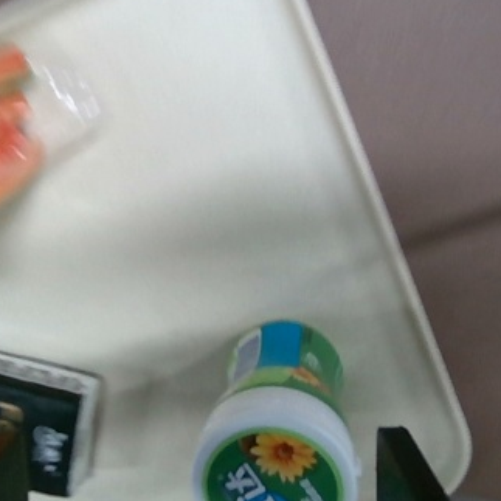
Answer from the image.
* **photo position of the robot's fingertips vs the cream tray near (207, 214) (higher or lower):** lower
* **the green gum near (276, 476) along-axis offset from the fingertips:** 3 cm
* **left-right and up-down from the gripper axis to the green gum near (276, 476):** 2 cm to the right, 3 cm down
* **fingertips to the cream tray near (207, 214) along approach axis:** 11 cm
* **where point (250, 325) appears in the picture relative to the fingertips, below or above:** above
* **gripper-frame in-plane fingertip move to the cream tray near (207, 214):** 1 cm to the left, 5 cm up
